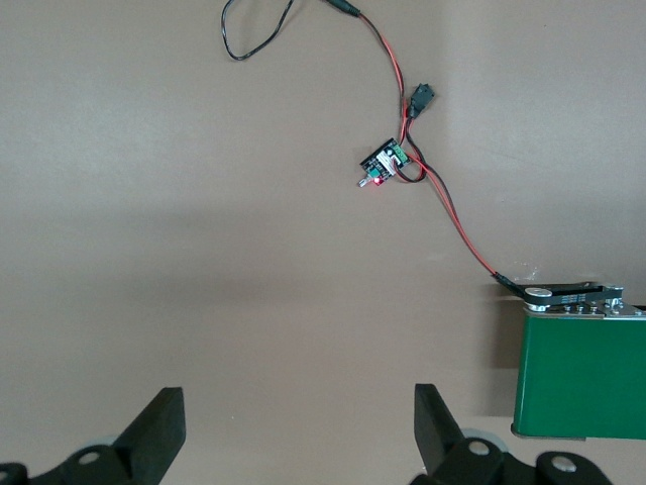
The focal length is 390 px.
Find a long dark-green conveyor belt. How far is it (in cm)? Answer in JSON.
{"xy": [586, 375], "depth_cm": 44.7}
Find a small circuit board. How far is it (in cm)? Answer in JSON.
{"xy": [387, 162], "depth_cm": 46.4}
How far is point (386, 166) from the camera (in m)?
0.465
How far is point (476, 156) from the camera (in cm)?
47.1
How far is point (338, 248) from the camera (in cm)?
50.0
